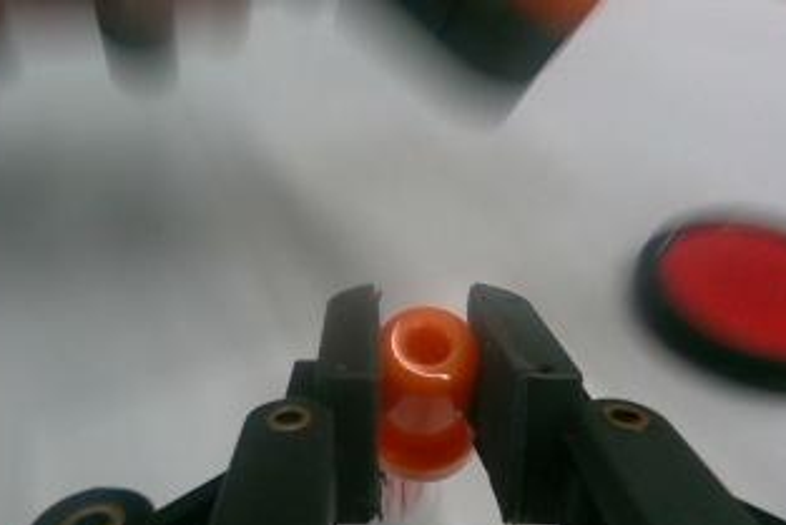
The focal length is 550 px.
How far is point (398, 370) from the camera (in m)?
0.088
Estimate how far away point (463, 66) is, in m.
0.097
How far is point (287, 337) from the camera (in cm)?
17.8
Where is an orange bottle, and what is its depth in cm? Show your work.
Location: (430, 350)
Edge pixels: (427, 481), (431, 308)
Apparent size = √((431 − 427)² + (481 − 308)²) = 173 px
Real size ≈ 3.0 cm
Depth = focal length × real size / apparent size = 550 × 3.0 / 173 = 9.5 cm
